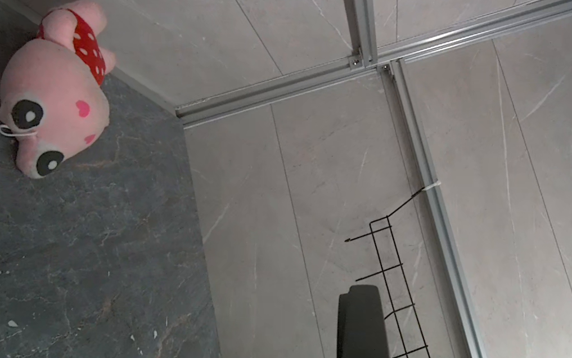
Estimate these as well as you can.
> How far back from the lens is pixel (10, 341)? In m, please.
The depth is 0.402 m.
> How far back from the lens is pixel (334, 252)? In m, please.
The depth is 0.777 m.
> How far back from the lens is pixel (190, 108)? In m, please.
The depth is 0.886 m.
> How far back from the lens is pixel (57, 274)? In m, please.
The depth is 0.470 m.
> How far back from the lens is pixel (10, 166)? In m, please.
The depth is 0.460 m.
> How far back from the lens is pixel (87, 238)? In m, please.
The depth is 0.526 m.
